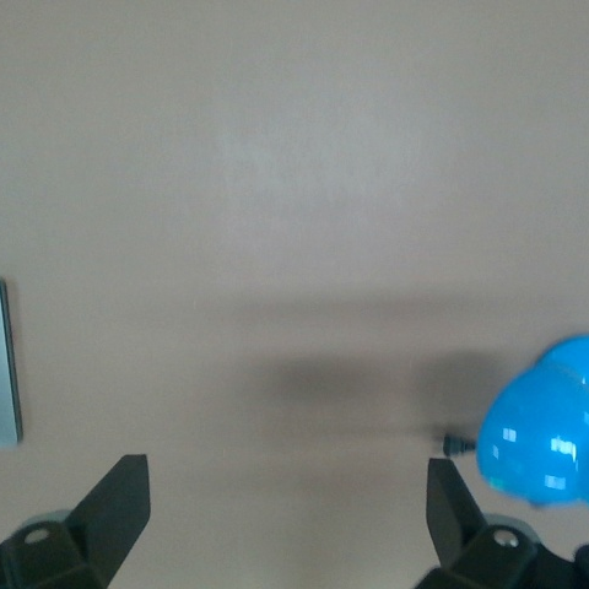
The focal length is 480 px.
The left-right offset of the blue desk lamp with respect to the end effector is 17.2 cm to the right.
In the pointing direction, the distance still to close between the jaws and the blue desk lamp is 16.1 cm.
